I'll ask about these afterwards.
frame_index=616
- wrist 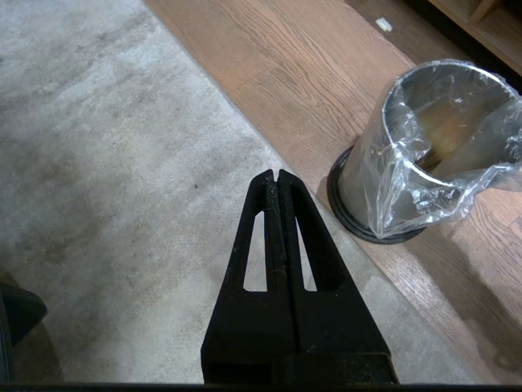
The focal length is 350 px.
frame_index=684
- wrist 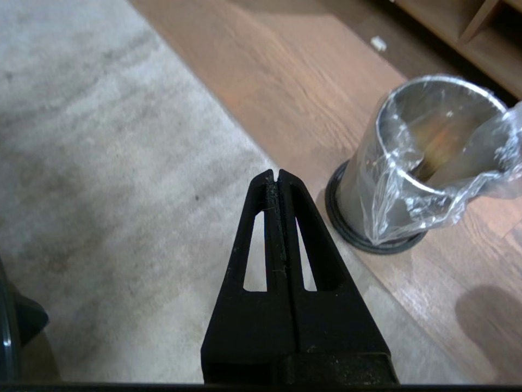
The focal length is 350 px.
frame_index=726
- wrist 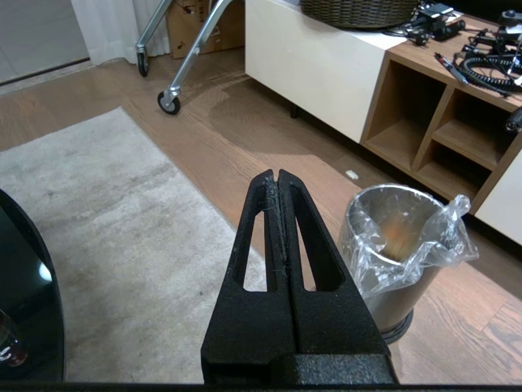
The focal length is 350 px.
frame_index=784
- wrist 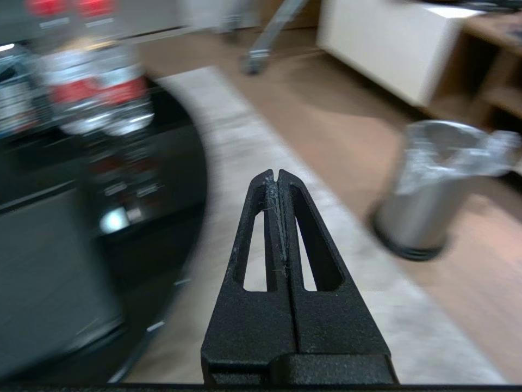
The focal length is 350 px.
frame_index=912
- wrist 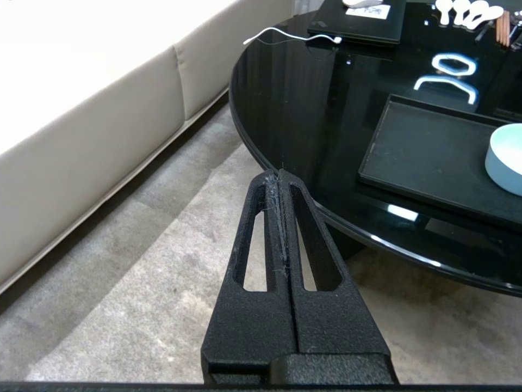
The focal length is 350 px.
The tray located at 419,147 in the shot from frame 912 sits 59.0 cm from the camera.
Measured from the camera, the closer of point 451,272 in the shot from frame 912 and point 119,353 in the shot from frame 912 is point 451,272 in the shot from frame 912.
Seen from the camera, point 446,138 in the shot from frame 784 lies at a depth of 92.1 cm.
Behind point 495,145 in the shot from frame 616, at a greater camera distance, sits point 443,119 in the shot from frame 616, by 9.7 cm.
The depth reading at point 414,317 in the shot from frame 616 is 70.5 cm.
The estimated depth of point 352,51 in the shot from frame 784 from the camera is 156.3 cm.
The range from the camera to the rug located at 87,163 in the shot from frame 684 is 83.4 cm.
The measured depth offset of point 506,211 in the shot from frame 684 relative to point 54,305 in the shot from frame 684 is 10.6 cm.
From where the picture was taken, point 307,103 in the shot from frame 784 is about 157.3 cm away.
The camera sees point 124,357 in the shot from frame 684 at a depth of 67.4 cm.
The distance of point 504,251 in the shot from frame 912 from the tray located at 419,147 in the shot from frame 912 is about 20.9 cm.
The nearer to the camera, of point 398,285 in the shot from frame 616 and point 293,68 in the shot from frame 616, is point 398,285 in the shot from frame 616.
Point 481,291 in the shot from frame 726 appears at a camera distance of 92.7 cm.
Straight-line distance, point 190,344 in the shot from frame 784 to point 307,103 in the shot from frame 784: 113.8 cm.
